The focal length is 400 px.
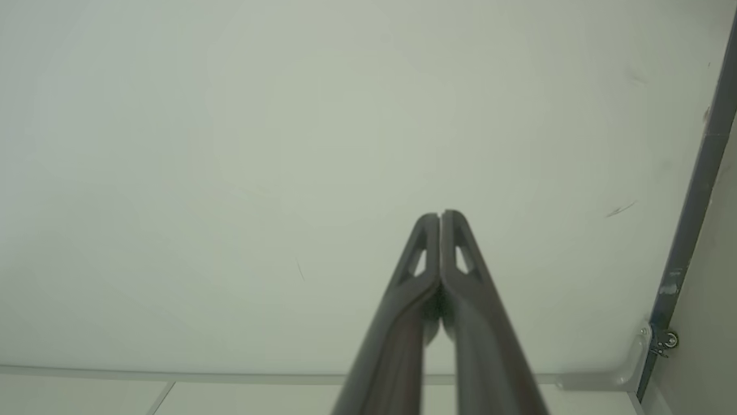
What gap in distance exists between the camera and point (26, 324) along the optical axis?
108.7cm

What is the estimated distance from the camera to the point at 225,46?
0.733m

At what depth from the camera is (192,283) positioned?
0.959m

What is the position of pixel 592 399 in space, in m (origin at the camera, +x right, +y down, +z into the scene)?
(0.584, 0.500, 0.941)

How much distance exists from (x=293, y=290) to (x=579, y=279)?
0.642 m

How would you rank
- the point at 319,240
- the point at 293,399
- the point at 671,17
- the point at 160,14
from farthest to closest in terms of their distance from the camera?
the point at 293,399
the point at 319,240
the point at 160,14
the point at 671,17

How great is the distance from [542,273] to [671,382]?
1.271 feet

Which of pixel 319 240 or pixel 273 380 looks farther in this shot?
pixel 273 380

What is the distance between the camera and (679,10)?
0.616 metres

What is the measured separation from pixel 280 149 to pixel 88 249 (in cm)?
52.9

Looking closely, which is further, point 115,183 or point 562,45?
point 115,183

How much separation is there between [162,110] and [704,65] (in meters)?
0.971

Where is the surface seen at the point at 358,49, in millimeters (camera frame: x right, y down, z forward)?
(-15, -264, 704)

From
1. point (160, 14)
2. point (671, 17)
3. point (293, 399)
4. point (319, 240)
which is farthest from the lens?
point (293, 399)

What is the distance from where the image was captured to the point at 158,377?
1111mm

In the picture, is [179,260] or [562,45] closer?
[562,45]

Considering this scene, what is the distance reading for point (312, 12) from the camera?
0.690 m

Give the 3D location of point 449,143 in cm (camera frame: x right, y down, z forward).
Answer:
(15.1, -12.0, 74.9)

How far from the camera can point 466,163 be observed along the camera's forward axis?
0.760 metres

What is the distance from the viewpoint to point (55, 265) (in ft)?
3.264

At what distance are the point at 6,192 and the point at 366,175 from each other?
775mm

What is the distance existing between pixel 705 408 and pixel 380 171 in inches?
31.37

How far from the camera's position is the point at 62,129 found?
85.6 cm
